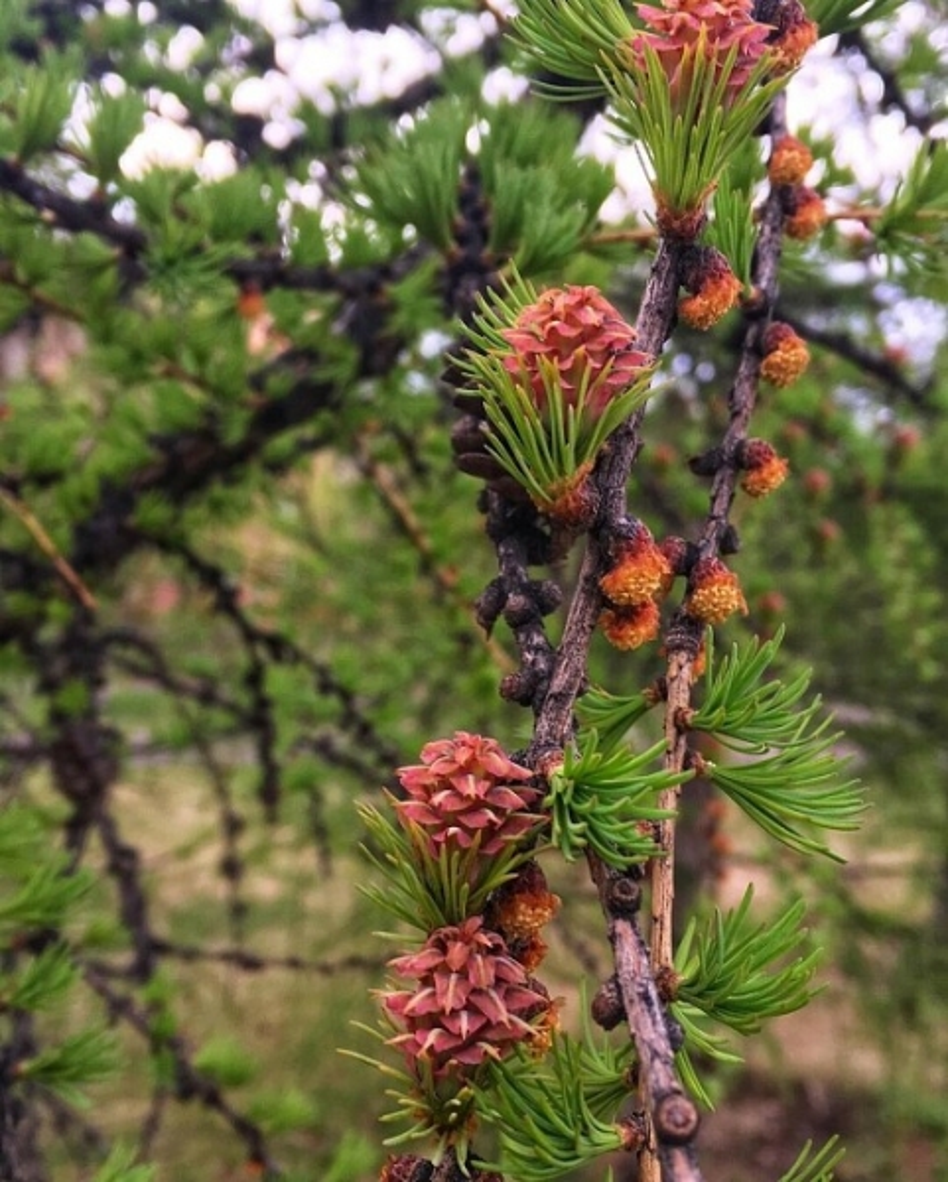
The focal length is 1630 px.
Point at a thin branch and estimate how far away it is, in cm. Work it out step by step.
Location: (186, 1070)
Edges: (85, 966), (278, 1177)
Size in the image = √((278 - 85)² + (1177 - 966)²) = 286 px
True size ≈ 6.7 cm
Distance from the camera = focal length · true size / size in the image = 1630 · 6.7 / 286 = 38.2 cm
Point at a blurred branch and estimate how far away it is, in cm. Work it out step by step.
Location: (864, 359)
Edges: (779, 310), (933, 408)
Size in the image = √((933 - 779)² + (408 - 310)²) = 183 px
True size ≈ 5.2 cm
Distance from the camera = focal length · true size / size in the image = 1630 · 5.2 / 183 = 46.3 cm
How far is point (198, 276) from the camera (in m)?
0.33
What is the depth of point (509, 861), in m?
0.23
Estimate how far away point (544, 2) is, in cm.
25.9
